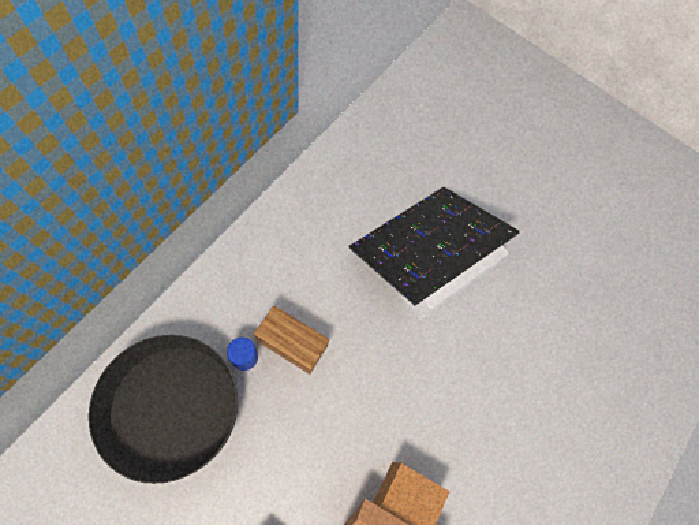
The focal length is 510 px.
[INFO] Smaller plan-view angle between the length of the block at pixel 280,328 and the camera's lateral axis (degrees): 31
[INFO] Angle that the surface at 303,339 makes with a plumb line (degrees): 90
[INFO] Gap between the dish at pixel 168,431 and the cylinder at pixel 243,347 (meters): 0.005
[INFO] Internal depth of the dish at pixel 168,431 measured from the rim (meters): 0.047
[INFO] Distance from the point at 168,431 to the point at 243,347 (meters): 0.121
